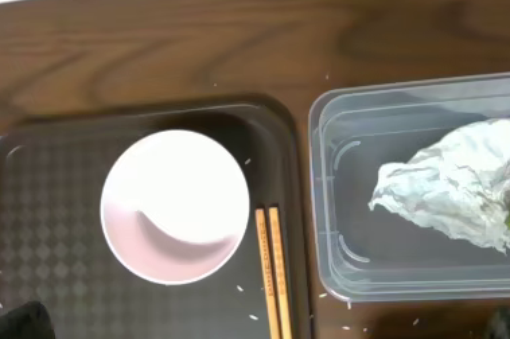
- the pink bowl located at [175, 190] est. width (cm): 12
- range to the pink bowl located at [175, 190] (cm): 38
